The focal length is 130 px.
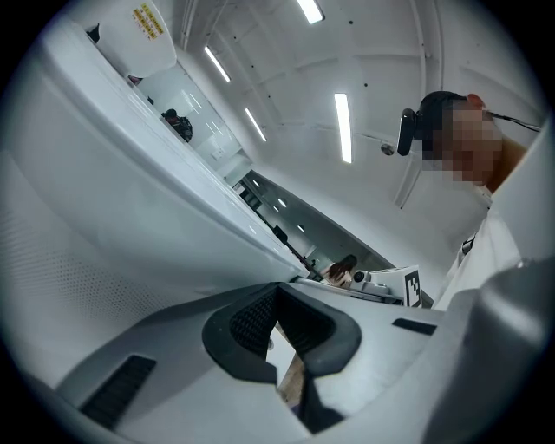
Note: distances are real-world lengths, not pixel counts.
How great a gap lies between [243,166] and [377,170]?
15.691 ft

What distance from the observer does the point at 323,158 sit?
3.60m

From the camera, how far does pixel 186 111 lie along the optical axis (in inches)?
117.82

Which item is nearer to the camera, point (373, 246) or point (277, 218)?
point (373, 246)

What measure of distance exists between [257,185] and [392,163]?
4975 mm

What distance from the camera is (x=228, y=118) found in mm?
3848

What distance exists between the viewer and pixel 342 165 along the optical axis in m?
3.19

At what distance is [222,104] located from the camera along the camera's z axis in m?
3.46

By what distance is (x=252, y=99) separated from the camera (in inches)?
138.52

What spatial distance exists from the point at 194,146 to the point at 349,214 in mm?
5266

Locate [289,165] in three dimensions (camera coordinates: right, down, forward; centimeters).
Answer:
(47.3, -195.2, 446.1)

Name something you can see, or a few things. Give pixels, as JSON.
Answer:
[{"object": "white panel", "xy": [120, 54]}]

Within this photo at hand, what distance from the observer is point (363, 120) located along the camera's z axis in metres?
1.91

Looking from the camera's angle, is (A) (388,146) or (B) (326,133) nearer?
(A) (388,146)

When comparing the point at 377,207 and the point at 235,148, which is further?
the point at 235,148

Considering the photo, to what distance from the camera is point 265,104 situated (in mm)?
3518

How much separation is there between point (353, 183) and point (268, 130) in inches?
139.98

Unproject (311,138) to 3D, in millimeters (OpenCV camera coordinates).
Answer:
(1034, -2359, 3364)
